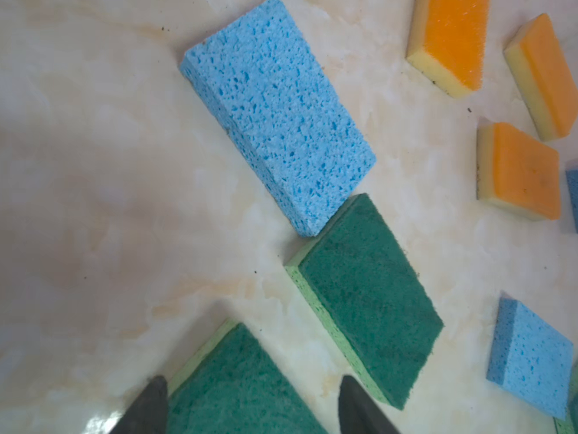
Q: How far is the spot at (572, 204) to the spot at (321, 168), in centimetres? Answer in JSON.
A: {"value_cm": 40.3}
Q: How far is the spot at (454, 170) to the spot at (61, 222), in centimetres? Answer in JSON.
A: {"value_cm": 30.6}
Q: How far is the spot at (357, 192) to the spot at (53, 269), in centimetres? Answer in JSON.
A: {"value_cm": 19.1}
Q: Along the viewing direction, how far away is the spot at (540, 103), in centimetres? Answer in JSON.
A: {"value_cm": 36.8}
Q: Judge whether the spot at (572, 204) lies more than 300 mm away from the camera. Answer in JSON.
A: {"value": true}
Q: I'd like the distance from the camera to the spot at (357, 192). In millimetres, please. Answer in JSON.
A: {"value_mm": 224}
